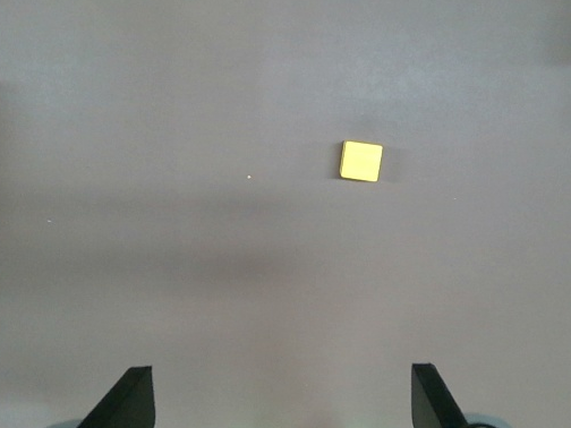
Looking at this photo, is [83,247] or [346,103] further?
[83,247]

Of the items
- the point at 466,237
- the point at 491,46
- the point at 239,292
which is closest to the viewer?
the point at 491,46

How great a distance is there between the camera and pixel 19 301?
726 millimetres

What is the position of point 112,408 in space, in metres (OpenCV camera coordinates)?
(-0.048, 0.054, 0.125)

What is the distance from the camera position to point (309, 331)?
0.694m

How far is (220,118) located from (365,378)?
467 millimetres

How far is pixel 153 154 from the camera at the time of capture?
0.659 metres

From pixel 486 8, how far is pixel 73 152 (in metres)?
0.626

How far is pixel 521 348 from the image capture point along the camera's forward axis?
669 millimetres

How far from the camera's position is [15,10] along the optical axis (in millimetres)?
635

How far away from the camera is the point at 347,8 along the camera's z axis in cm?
59.5

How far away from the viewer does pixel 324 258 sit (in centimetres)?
66.8

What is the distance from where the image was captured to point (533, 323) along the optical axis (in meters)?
0.660

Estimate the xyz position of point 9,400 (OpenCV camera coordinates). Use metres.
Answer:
(-0.466, 0.316, 0.765)

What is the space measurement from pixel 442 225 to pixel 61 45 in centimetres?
61.0

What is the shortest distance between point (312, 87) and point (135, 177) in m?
0.294

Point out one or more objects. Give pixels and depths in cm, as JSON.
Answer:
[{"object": "block", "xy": [361, 161], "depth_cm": 58.8}]

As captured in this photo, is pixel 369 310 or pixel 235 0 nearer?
pixel 235 0
